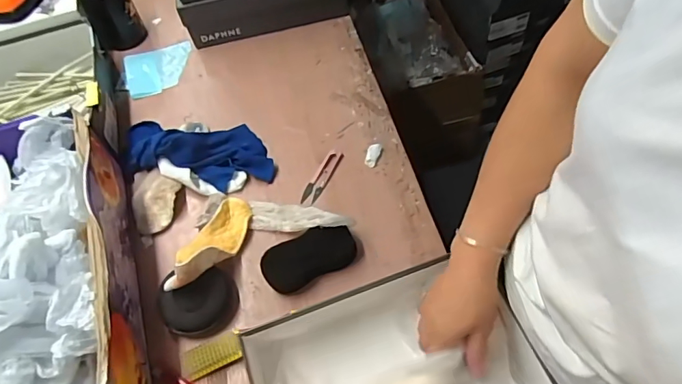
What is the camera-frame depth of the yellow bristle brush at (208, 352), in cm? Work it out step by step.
Edge pixels: (181, 370), (240, 342)
Real span across the view ≈ 8.0 cm
Span in the image = √((240 − 181)² + (370 − 342)²) = 65 px
Focal length ≈ 470 px
Distance from the camera = focal length × real span ÷ span in the image = 470 × 8.0 ÷ 65 = 57.8 cm
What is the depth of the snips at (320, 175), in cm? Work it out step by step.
Edge pixels: (337, 152), (304, 204)
Real span across the view ≈ 9.5 cm
Span in the image = √((337 − 304)² + (204 − 152)²) = 62 px
Distance from the camera = focal length × real span ÷ span in the image = 470 × 9.5 ÷ 62 = 72.0 cm
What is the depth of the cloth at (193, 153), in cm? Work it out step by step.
Edge pixels: (126, 159), (276, 166)
Real span across the view ≈ 23.3 cm
Span in the image = √((276 − 126)² + (166 − 159)²) = 150 px
Distance from the camera = focal length × real span ÷ span in the image = 470 × 23.3 ÷ 150 = 73.0 cm
